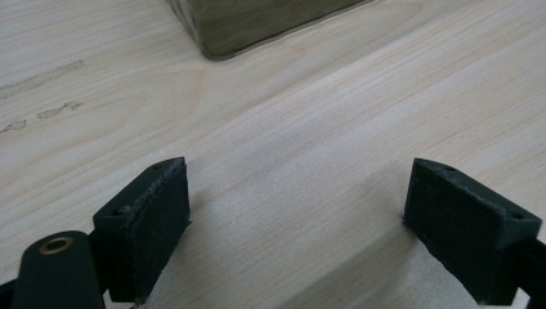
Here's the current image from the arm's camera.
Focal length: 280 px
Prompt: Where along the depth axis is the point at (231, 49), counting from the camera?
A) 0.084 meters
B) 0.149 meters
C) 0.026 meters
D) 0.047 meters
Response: B)

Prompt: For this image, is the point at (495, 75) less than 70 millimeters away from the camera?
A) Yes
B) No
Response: B)

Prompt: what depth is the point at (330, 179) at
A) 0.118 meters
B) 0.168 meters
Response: A)

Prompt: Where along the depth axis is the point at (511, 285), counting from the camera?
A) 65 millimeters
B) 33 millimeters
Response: A)

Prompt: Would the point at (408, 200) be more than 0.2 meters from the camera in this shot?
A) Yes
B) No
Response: B)

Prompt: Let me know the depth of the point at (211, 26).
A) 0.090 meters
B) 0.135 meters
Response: B)

